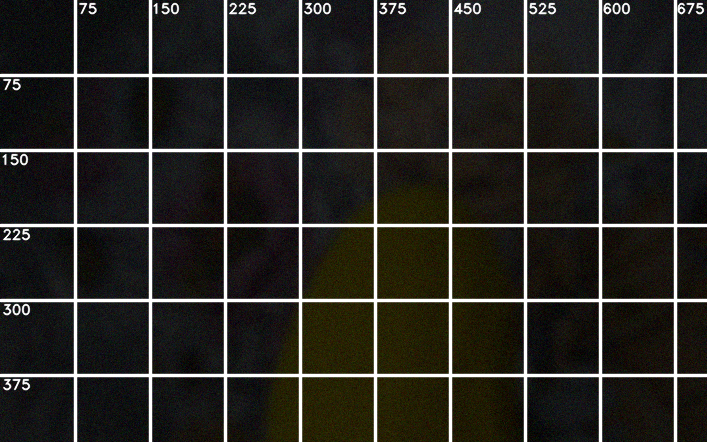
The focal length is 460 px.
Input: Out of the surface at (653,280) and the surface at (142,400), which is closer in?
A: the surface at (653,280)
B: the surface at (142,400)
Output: A
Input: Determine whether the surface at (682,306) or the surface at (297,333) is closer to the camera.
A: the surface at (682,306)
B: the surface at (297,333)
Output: B
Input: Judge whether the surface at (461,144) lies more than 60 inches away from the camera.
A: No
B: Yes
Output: A
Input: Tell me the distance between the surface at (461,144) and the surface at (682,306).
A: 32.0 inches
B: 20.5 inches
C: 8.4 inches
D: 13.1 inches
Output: D
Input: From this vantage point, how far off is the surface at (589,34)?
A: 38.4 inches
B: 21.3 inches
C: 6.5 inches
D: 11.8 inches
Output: B
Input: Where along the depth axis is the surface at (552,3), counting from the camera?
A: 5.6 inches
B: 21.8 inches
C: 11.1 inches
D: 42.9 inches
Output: B
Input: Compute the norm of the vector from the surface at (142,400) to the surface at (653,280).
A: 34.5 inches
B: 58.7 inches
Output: A
